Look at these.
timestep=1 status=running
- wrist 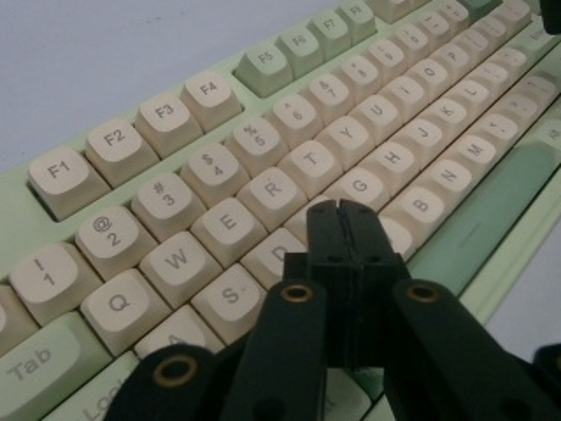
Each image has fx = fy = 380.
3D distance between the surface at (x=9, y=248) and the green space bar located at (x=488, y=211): 152 mm
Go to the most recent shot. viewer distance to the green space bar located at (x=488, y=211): 129 mm
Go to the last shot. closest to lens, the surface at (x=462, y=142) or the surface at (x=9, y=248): the surface at (x=9, y=248)
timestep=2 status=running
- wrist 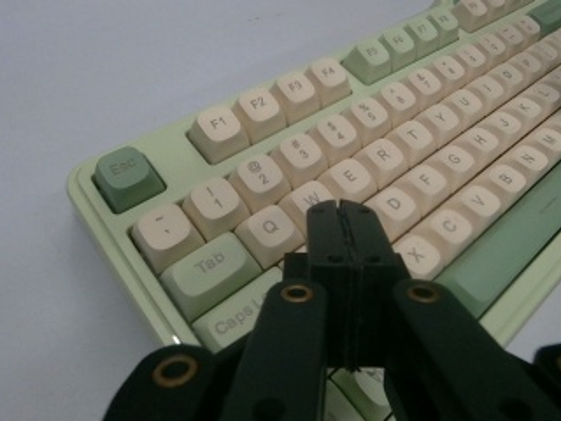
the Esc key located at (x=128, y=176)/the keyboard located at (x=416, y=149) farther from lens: the keyboard
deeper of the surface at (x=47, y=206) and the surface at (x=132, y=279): the surface at (x=47, y=206)
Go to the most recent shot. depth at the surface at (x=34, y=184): 172 mm
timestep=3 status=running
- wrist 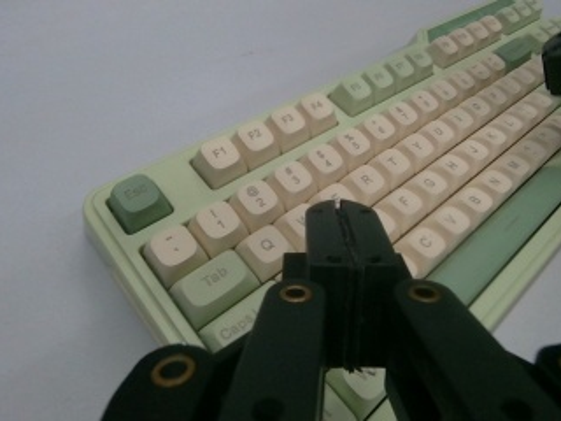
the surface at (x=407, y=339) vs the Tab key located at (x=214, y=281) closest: the surface at (x=407, y=339)
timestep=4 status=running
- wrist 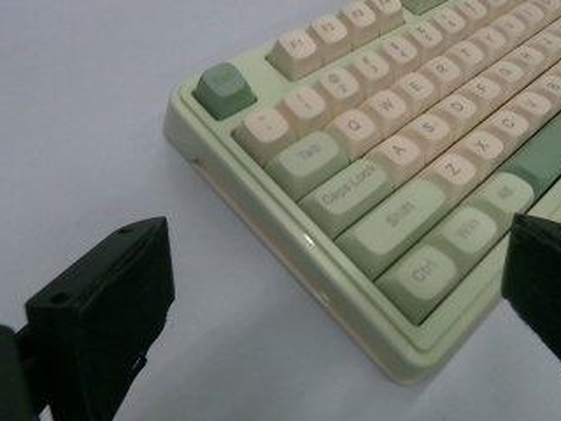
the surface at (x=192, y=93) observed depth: 156 mm
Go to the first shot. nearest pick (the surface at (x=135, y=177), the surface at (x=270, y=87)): the surface at (x=135, y=177)
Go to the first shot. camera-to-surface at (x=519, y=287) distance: 143 mm
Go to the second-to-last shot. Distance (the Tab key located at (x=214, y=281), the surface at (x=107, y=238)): 46 mm
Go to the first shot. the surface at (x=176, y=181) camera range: 122 mm
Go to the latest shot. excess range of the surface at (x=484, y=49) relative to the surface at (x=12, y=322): 41 mm
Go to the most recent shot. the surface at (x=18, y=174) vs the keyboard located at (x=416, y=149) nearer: the keyboard located at (x=416, y=149)
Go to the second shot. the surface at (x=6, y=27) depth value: 237 mm
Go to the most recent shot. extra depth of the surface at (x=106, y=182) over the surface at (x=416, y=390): 46 mm
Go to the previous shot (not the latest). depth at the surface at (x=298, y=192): 160 mm
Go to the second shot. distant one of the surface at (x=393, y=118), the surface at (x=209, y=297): the surface at (x=393, y=118)
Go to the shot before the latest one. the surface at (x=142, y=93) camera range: 244 mm
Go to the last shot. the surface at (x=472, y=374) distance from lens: 125 mm
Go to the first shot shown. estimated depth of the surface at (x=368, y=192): 128 mm
